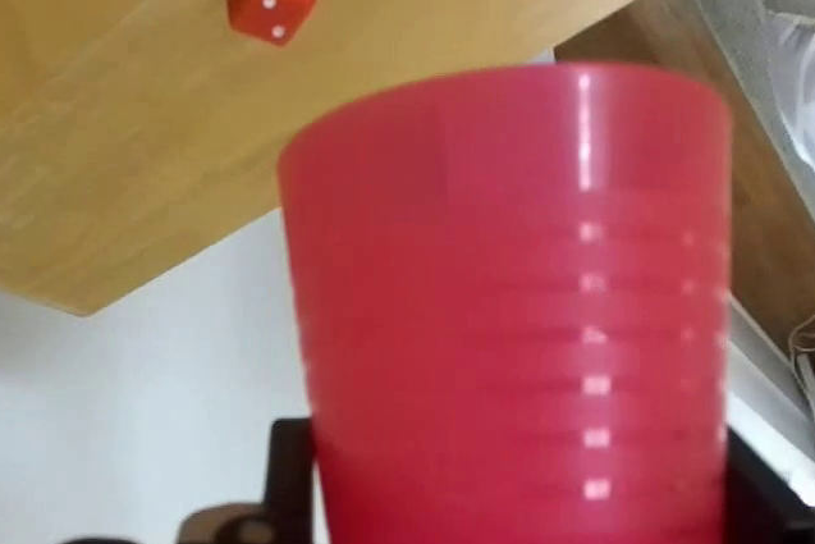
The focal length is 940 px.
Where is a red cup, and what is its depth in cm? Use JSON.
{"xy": [508, 193], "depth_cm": 12.0}
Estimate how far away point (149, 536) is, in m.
0.48
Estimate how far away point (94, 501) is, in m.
0.46
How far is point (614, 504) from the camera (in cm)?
12.7
